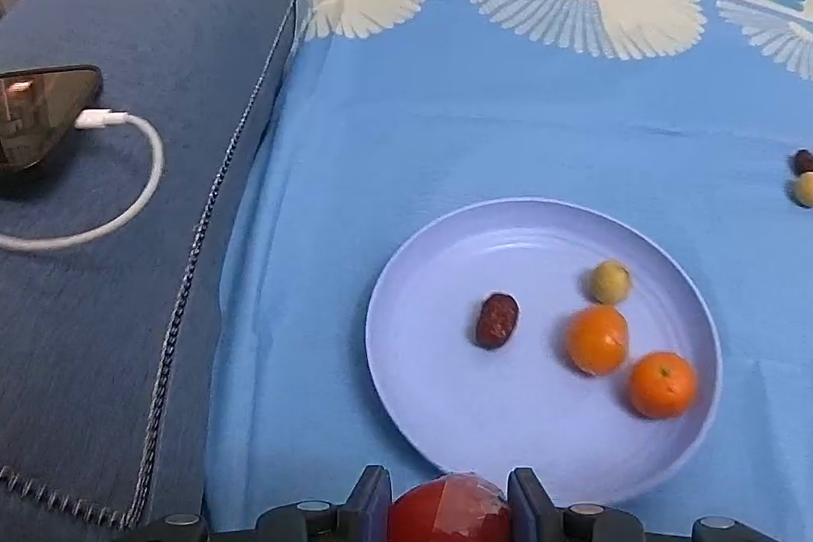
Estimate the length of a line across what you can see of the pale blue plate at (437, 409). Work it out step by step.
Real size ~ 20.3 cm
Edges: (369, 301), (720, 394)
Apparent size = sqrt((720 - 369)**2 + (394 - 301)**2) = 363 px
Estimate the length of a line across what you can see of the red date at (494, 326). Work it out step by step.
Real size ~ 3.4 cm
Edges: (487, 350), (505, 293)
Apparent size = sqrt((505 - 487)**2 + (350 - 293)**2) = 60 px
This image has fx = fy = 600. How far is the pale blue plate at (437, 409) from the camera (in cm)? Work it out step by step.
Distance = focal length * real size / apparent size = 600 * 20.3 / 363 = 33.6 cm
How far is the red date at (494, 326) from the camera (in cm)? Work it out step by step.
Distance = focal length * real size / apparent size = 600 * 3.4 / 60 = 34.0 cm
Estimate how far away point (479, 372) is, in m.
0.334
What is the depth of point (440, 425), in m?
0.315
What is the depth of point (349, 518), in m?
0.105
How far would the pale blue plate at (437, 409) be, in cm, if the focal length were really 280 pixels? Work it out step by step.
Distance = focal length * real size / apparent size = 280 * 20.3 / 363 = 15.7 cm
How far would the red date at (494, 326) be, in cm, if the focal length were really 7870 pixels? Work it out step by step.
Distance = focal length * real size / apparent size = 7870 * 3.4 / 60 = 446.0 cm
